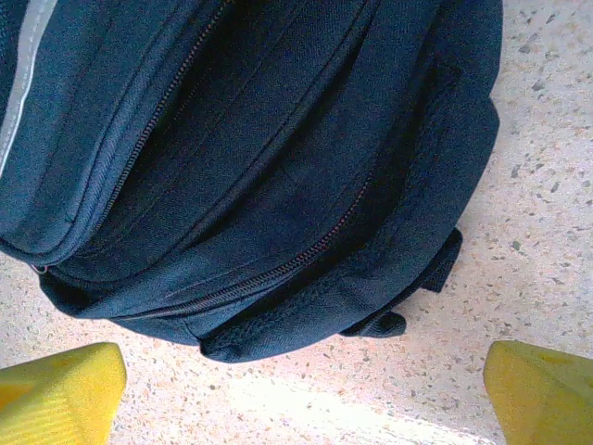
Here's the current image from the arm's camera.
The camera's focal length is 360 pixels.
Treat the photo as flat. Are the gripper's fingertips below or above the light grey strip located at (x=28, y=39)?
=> The gripper's fingertips appear below the light grey strip located at (x=28, y=39) in the photo.
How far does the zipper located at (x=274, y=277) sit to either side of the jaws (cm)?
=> Estimate: 1.0 centimeters to the left.
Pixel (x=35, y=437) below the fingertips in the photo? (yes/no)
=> Yes.
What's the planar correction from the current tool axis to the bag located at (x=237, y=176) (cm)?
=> The alignment correction needed for the bag located at (x=237, y=176) in the gripper's frame is 2.4 centimeters to the left and 2.9 centimeters up.
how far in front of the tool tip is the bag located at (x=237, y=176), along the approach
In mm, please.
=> That'd be 60 millimeters.
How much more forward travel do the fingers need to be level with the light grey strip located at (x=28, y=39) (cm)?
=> Approx. 8.4 centimeters.
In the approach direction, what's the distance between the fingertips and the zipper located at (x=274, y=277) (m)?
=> Roughly 0.043 meters.
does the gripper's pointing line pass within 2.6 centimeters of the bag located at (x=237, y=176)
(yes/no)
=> no
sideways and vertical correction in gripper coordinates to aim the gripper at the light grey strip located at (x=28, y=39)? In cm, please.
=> Go 10.3 centimeters to the left and 7.5 centimeters up.
